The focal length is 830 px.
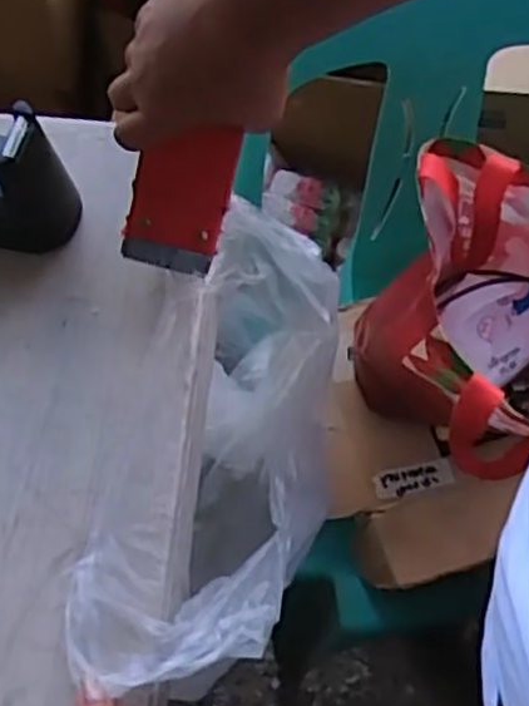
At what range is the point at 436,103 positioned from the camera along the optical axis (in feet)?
2.40

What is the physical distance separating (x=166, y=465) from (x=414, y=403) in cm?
31.4

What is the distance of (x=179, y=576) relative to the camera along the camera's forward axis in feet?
1.62

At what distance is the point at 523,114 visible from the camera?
1.00m

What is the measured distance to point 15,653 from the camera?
472mm

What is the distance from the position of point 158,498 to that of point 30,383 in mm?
111

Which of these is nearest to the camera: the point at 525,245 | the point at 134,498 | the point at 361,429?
the point at 134,498

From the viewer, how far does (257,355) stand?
0.69 meters

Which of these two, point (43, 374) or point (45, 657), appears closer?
point (45, 657)

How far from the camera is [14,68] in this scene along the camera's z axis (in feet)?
3.76

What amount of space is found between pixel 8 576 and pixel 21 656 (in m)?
0.04

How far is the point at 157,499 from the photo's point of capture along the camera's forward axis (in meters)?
0.50

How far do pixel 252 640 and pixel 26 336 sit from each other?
0.760ft

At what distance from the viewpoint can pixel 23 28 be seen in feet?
3.62

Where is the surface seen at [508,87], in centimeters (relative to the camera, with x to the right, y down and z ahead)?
(29.0, -31.6, 96.3)

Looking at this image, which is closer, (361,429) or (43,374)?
(43,374)

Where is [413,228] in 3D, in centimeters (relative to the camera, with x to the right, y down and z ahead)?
(15.7, -13.2, 86.7)

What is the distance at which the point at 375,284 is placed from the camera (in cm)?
92.7

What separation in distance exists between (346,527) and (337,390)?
0.13 m

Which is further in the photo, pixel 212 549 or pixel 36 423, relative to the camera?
pixel 212 549

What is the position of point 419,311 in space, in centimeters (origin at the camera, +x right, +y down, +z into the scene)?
(11.0, -3.0, 58.9)

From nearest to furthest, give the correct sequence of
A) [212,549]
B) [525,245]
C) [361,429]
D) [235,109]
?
[235,109], [212,549], [525,245], [361,429]

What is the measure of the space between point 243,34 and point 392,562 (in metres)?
0.49
